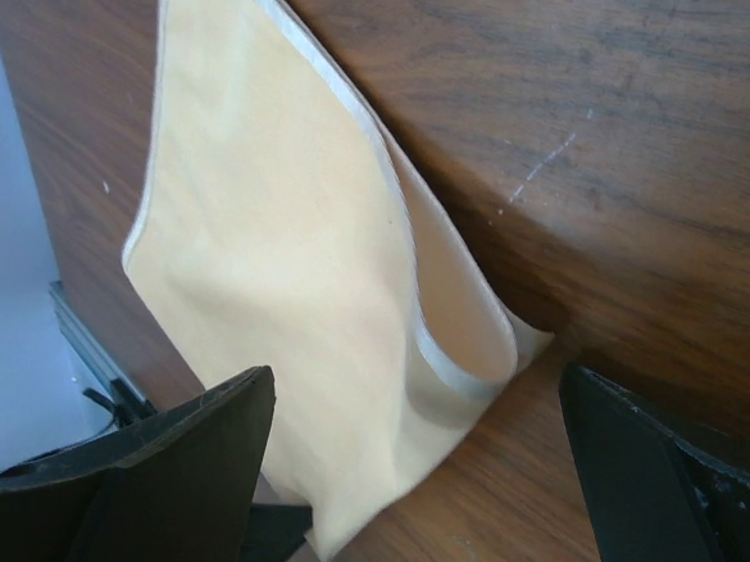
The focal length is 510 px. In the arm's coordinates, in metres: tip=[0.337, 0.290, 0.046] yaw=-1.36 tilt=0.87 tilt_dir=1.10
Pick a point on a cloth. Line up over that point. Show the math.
Cloth: at (291, 246)
Where the gripper would land: (482, 342)
Gap right in the picture ≈ -0.106 m
Gap up in the picture ≈ 0.016 m
Picture right, in the arm's axes = (cos(yaw), sin(yaw)) = (cos(-1.36), sin(-1.36)) = (0.209, -0.978)
Picture up, in the arm's axes = (-sin(yaw), cos(yaw)) = (0.978, 0.209)
Move = gap right × picture right + gap up × picture up = -0.106 × (0.209, -0.978) + 0.016 × (0.978, 0.209) = (-0.007, 0.107) m
Goal = tip + move = (0.337, 0.290) + (-0.007, 0.107) = (0.330, 0.397) m
Length of the move = √((-0.007)² + 0.107²) = 0.107 m
Already lined up (within 0.02 m)? 0.107 ≥ 0.02, so no
